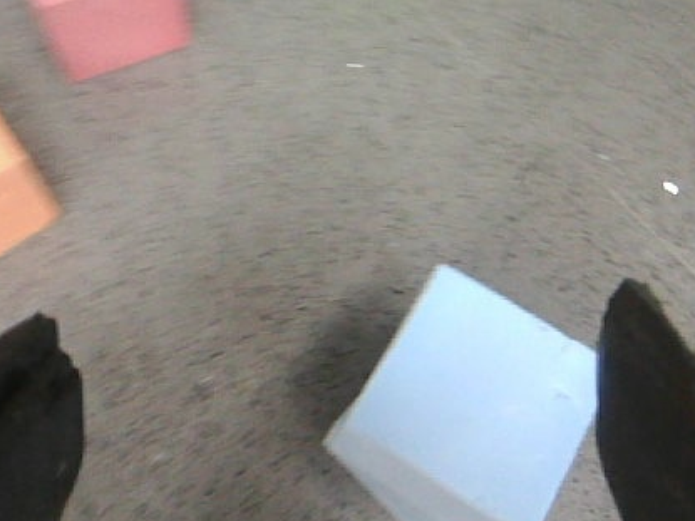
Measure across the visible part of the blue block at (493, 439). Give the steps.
True size ≈ 5.9 cm
Edge pixels: (376, 369), (561, 480)
Size in the image = sqrt((561 - 376)^2 + (480 - 369)^2) = 216 px
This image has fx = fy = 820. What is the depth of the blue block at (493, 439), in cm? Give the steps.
Depth = focal length * true size / size in the image = 820 * 5.9 / 216 = 22.4 cm
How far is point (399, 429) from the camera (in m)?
0.231
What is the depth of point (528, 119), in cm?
42.2
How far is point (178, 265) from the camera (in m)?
0.367
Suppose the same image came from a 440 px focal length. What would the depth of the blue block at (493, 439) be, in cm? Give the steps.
Depth = focal length * true size / size in the image = 440 * 5.9 / 216 = 12.0 cm
